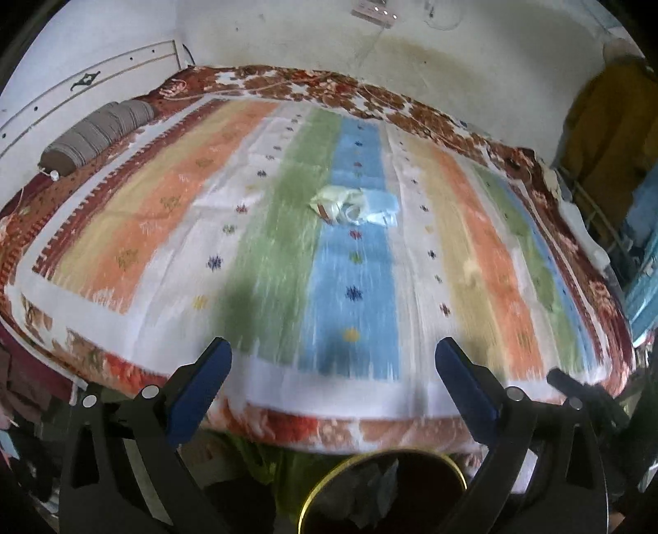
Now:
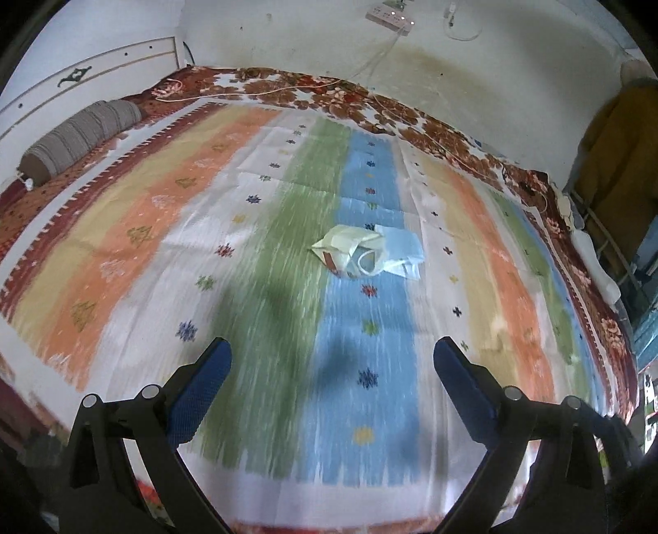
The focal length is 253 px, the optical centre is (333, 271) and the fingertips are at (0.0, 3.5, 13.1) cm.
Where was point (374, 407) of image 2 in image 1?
[359, 314]
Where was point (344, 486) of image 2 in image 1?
[337, 376]
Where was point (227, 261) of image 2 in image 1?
[244, 215]
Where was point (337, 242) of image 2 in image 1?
[328, 195]
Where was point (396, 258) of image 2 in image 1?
[377, 210]
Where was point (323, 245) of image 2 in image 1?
[317, 198]
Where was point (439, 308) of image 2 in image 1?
[415, 249]
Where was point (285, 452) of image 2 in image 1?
[289, 345]
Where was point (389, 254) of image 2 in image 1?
[370, 207]
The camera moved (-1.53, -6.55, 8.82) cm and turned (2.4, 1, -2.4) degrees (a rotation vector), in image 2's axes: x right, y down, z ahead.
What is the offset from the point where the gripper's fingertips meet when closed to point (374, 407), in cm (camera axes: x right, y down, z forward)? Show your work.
Match in image 1: (359, 314)
Lens distortion: too large to triangulate
Estimated depth ≈ 22.0 cm
Right of the camera ≈ 4.0 cm
Down from the camera ≈ 13.3 cm
Offset = (right, down, depth) - fingertips = (4.0, 13.3, 22.0) - (0.0, 3.5, 13.1) = (4.0, 9.8, 8.9) cm
Between the fingers? no
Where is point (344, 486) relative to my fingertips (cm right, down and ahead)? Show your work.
Match in image 1: (337, 376)
Lens distortion: too large to triangulate
Estimated depth ≈ 16.3 cm
Right of the camera ≈ 1.0 cm
Down from the camera ≈ 19.0 cm
Offset = (right, down, depth) - fingertips = (1.0, 19.0, 16.3) - (0.0, 3.5, 13.1) = (1.0, 15.5, 3.2) cm
Between the fingers? no
